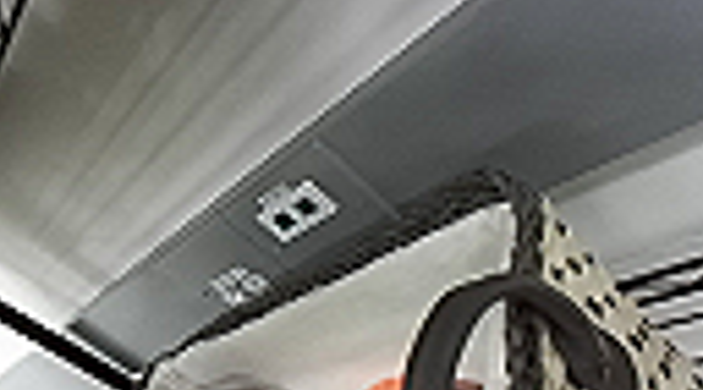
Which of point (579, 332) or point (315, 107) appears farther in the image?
point (315, 107)

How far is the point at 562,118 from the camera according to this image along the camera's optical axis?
0.279 m

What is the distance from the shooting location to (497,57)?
0.269 meters

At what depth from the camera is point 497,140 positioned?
0.968ft

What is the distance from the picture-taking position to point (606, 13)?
0.242 meters

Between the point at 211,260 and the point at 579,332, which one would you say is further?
the point at 211,260

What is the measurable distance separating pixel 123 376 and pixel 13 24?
1.709 feet

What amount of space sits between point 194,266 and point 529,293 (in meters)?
0.361

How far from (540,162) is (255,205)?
202mm

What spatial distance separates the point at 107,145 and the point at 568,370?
420 mm

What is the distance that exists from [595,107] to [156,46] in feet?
0.971

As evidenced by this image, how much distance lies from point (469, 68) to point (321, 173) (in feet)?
0.375

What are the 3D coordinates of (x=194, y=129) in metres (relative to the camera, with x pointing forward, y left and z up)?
(0.395, 0.130, 0.054)

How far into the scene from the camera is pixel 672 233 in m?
0.370

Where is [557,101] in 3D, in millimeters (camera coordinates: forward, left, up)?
(274, -114, 52)

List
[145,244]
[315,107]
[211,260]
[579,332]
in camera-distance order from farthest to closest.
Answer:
[145,244] → [211,260] → [315,107] → [579,332]

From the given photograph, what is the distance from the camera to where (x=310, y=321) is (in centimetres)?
30.4

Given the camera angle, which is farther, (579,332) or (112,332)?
(112,332)

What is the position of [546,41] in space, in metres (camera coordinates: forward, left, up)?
(0.257, -0.101, 0.080)

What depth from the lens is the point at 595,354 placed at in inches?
6.78

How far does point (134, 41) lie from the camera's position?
356 mm

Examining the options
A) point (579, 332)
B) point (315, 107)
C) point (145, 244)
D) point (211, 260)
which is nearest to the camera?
point (579, 332)

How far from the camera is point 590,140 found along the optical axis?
0.928 feet
